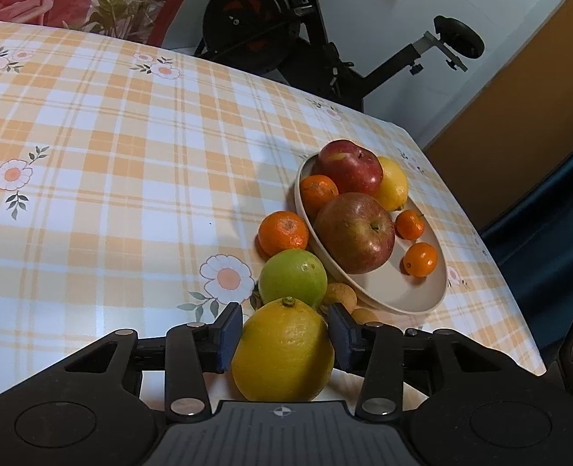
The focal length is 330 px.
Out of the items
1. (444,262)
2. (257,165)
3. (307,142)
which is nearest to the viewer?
(257,165)

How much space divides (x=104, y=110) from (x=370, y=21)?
135.9cm

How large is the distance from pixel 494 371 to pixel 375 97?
1496 mm

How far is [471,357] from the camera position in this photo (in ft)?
0.25

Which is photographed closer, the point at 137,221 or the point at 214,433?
the point at 214,433

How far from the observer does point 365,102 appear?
140.1 cm

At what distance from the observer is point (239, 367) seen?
0.439 feet

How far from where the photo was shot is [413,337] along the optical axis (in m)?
0.10

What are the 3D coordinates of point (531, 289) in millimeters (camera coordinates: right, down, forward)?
(567, 129, 587)

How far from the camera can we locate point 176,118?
0.29 metres

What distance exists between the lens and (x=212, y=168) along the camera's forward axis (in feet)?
0.90

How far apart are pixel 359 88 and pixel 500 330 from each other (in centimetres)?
102.0

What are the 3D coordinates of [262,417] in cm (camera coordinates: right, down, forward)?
(-0.5, 3.7, 5.8)

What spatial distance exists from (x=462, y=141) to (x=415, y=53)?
417 millimetres

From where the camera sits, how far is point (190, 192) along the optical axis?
246mm

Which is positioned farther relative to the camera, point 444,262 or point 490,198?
point 490,198

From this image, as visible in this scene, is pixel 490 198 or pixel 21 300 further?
pixel 490 198

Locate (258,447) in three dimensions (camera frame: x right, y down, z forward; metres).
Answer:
(-0.005, 0.039, 0.050)

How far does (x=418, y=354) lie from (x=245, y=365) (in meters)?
0.07

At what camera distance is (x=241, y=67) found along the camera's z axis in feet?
4.18

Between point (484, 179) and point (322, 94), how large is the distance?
710mm

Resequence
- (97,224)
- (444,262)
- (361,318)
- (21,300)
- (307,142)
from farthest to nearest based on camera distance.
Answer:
(307,142), (444,262), (361,318), (97,224), (21,300)

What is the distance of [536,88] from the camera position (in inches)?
24.08
